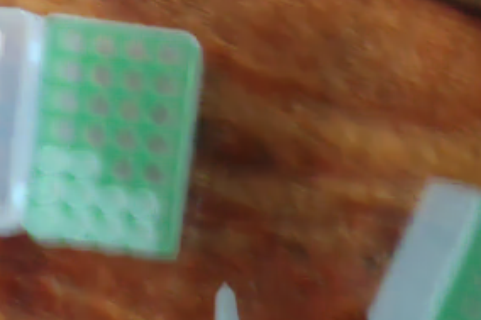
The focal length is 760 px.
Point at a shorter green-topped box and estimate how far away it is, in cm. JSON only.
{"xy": [43, 105], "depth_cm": 43.0}
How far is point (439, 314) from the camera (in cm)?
45.2
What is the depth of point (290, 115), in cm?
57.2
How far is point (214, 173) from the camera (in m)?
0.573
